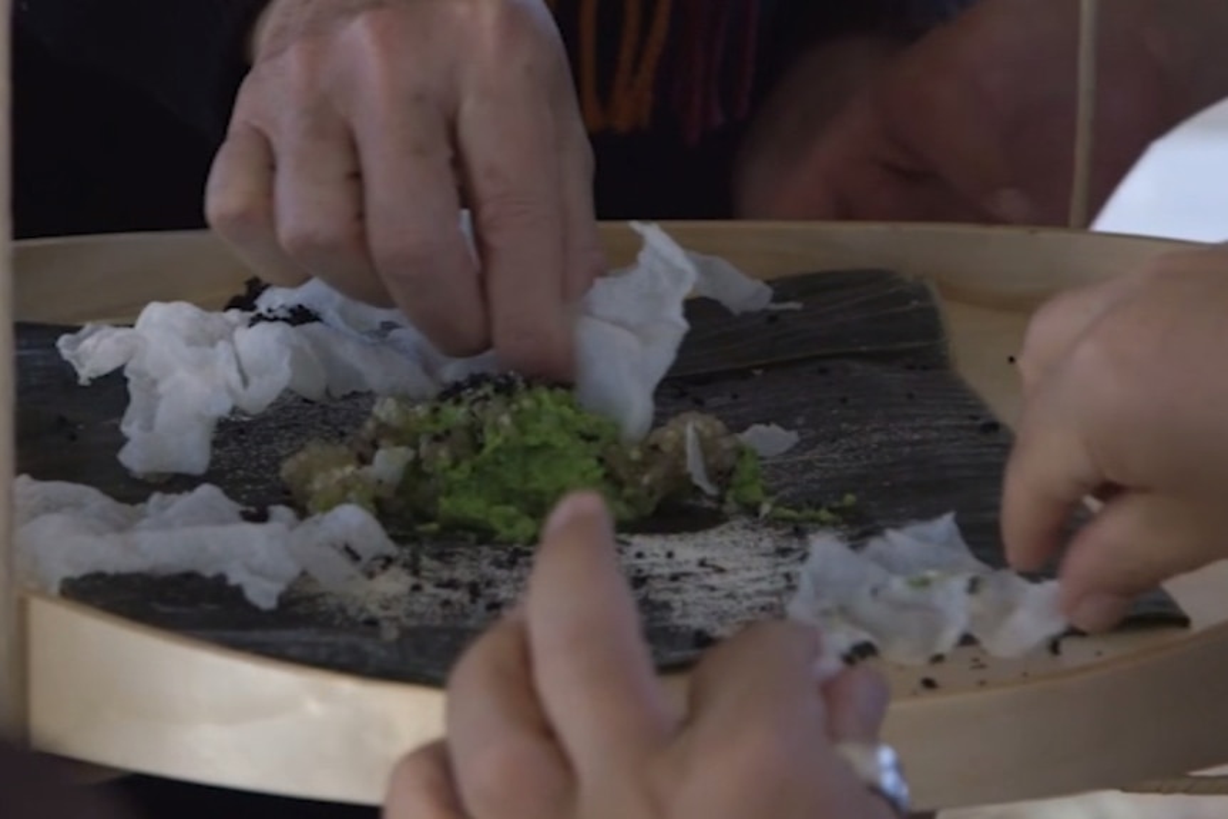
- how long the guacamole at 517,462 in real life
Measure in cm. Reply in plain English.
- Taking its longest dimension, the guacamole at 517,462 measures about 12.5 cm.
